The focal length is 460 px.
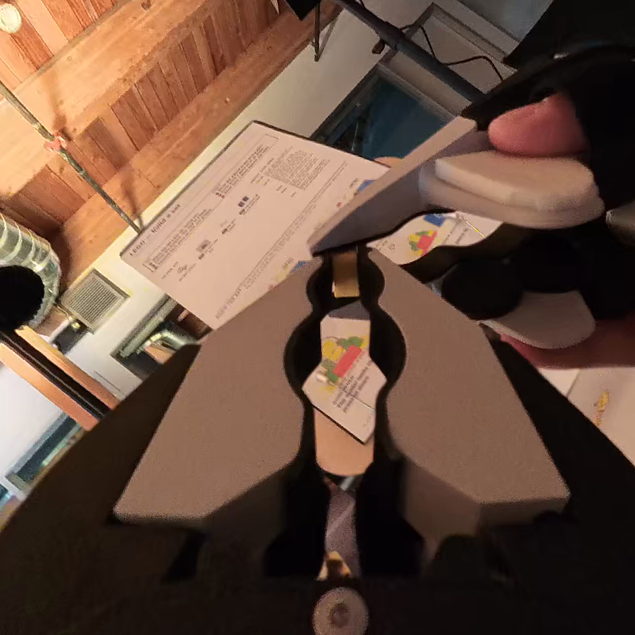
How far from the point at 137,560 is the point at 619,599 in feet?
0.19

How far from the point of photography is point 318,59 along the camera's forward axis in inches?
174.95

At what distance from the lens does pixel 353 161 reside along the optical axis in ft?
1.91

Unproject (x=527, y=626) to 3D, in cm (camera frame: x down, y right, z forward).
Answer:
(3.3, 2.3, 4.9)

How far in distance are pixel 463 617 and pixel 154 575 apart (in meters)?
0.04

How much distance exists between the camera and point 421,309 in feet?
0.34

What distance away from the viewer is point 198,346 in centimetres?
9.6

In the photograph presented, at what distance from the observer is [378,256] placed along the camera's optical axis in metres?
0.12

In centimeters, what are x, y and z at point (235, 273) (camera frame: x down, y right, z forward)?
(-5.5, -9.6, 56.7)

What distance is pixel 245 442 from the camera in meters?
0.08

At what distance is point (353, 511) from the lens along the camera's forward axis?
1.472 ft

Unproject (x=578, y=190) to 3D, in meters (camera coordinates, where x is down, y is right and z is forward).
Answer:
(-0.030, 0.061, 0.101)

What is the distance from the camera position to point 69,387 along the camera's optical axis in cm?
155.5

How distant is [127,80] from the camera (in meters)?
3.02
